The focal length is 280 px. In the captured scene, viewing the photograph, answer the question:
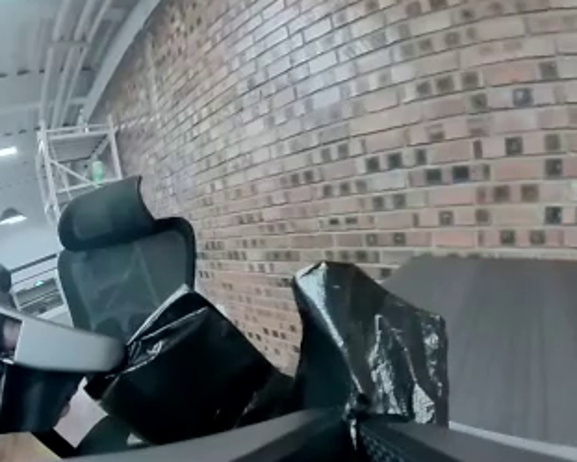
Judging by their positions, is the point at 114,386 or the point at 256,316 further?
the point at 256,316

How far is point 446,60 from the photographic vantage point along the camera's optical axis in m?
0.619

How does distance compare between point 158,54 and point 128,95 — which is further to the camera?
point 128,95

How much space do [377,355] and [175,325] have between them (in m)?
0.179

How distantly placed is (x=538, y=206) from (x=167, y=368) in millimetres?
805

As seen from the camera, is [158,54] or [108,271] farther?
[158,54]

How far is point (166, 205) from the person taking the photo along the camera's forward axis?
1.906 m

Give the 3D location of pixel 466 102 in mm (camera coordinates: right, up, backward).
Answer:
(443, 349, -609)

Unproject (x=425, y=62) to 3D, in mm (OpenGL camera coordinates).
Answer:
(352, 477, -659)

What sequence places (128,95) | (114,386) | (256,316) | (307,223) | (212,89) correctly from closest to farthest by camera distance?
(114,386)
(307,223)
(212,89)
(256,316)
(128,95)

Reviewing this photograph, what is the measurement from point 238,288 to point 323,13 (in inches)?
51.21

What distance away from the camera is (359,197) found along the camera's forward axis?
89.6cm

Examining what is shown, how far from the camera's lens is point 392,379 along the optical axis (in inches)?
3.53

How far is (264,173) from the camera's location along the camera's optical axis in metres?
1.179

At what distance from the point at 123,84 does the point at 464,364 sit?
275.8cm

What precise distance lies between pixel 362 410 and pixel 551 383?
31.3 cm

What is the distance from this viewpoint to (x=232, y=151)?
4.226 ft

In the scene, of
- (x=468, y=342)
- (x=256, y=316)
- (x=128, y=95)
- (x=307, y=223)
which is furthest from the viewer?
(x=128, y=95)

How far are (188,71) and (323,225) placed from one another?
1.140m

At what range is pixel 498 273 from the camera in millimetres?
525

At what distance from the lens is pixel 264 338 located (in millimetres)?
1481

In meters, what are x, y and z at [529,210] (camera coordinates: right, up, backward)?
(0.600, 0.070, -0.548)

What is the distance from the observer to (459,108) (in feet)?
2.055
